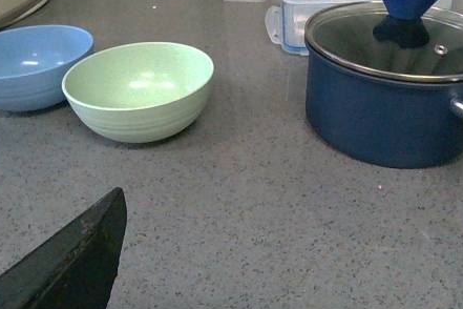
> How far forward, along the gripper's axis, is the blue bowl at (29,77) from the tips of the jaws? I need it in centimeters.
27.3 centimeters.
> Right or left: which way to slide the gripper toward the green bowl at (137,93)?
Left.
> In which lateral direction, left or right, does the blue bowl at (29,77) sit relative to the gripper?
Left.
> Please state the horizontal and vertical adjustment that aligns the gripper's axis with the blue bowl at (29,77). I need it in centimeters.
Left: 22.0 centimeters, down: 10.1 centimeters.
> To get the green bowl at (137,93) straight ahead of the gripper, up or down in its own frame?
Down.
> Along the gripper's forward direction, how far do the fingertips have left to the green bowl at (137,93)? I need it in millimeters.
313 millimeters.
